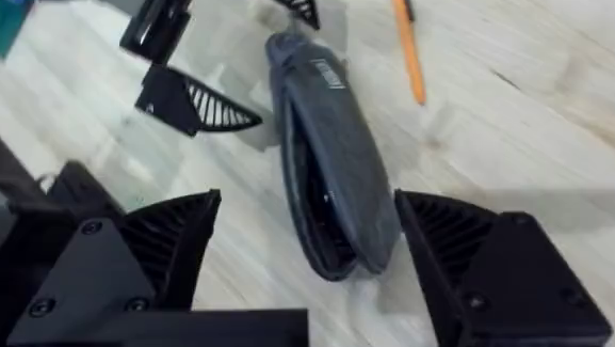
(1) Point to the bag, then give the depth in inches.
Solution: (333, 159), 12.3 in
(2) Give the pixel coordinates of the orange pen.
Solution: (407, 42)
(3) Tell me how far into the scene the spot at pixel (259, 239) sits, measured from the camera. I need it in inches.
Solution: approx. 16.8 in
(4) Checking: how far is the spot at pixel (125, 89) from my camera right now in inches?
Solution: approx. 19.5 in
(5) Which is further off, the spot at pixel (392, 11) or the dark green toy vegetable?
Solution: This image doesn't seem to have a dark green toy vegetable in it.
